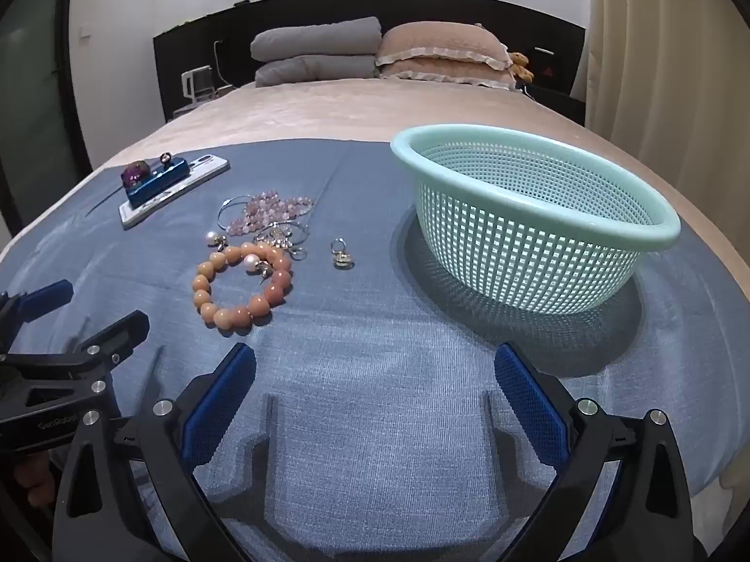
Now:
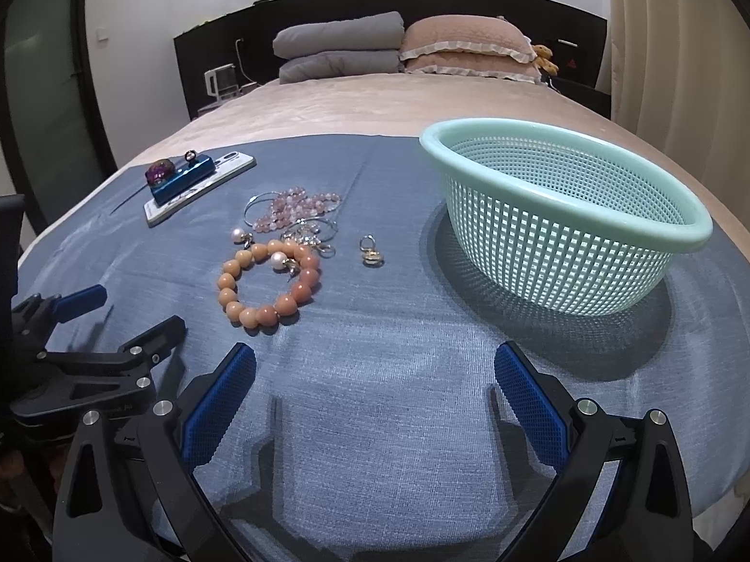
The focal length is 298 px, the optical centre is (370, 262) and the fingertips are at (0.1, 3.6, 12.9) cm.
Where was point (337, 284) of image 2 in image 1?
[309, 286]
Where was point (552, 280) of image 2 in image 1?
[519, 280]
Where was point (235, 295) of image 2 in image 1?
[209, 296]
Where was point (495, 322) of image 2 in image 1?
[464, 321]
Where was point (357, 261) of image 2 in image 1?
[328, 263]
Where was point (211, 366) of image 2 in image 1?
[189, 366]
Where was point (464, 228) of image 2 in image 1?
[432, 230]
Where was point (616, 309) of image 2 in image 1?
[584, 307]
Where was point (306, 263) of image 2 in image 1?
[278, 265]
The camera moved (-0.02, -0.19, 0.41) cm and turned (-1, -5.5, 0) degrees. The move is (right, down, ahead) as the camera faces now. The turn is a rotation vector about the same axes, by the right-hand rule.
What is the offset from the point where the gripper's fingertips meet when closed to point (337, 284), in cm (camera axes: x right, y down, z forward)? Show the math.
Same point in image 1: (309, 286)
Lens distortion: small
Without the rotation = (309, 286) rotated by (1, 5.5, 0) degrees = (338, 280)
Parallax in y = 280 − 284 = -4 px, too small to triangulate
Depth ≈ 18.0 cm
Right of the camera = (x − centre x) × depth / focal length = (337 − 370) × 18.0 / 298 = -2.0 cm
Down from the camera = (y − centre y) × depth / focal length = (284 − 262) × 18.0 / 298 = 1.3 cm
From the fingertips = (right, down, depth) − fingertips = (-2.0, 1.3, 18.0) − (0.1, 3.6, 12.9) = (-2.1, -2.3, 5.1) cm
Would the fingertips close on that exact spot? no
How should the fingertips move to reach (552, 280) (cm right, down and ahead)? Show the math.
Same point in image 1: (519, 280)
Lens distortion: too large to triangulate
Depth ≈ 12.1 cm
Right of the camera ≈ 8.5 cm
Down from the camera ≈ 0.9 cm
From the fingertips = (right, down, depth) − fingertips = (8.5, 0.9, 12.1) − (0.1, 3.6, 12.9) = (8.4, -2.7, -0.8) cm
Would the fingertips close on that exact spot? no
